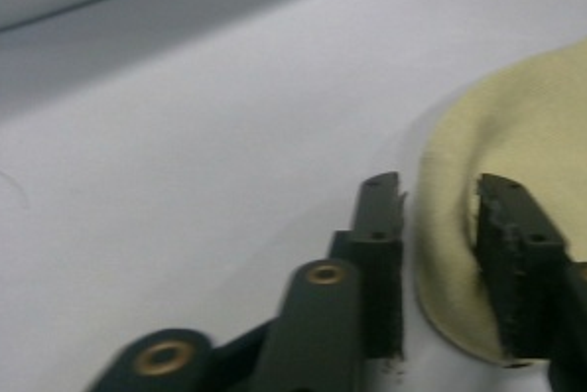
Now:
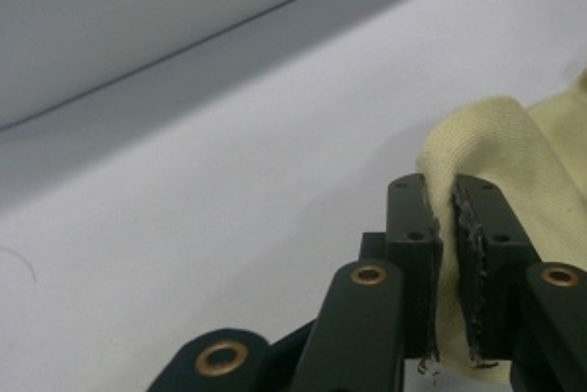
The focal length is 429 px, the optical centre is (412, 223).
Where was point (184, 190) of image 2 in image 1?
[200, 117]
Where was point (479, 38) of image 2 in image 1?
out of view
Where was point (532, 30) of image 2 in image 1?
out of view
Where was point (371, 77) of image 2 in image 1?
[411, 12]
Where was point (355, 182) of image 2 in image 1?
[397, 120]
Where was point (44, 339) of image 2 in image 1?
[29, 278]
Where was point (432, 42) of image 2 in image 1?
out of view
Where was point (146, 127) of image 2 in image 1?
[156, 47]
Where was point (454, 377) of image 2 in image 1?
hidden
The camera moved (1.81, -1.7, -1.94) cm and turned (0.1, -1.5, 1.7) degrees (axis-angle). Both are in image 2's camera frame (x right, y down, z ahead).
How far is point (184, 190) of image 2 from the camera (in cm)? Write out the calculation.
In image 1: (200, 117)
Lens distortion: small
With the camera's turn undone = (200, 117) rotated by (-0.1, 1.5, -1.7) degrees = (211, 125)
Disparity in y = 125 - 190 = -65 px
Pixels from centre = 125 - 223 = -98 px
Depth = (focal length * move down - pixels from centre * move ahead) / disparity = (429 * (-1.7) - (-98) * (-1.94)) / (-65) = (-729.3 - 190.12) / (-65) = -919.42 / (-65) = 14.1 cm
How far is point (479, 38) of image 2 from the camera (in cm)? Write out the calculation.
In image 1: out of view, so can't triangulate
Estimated depth ≈ 19.4 cm
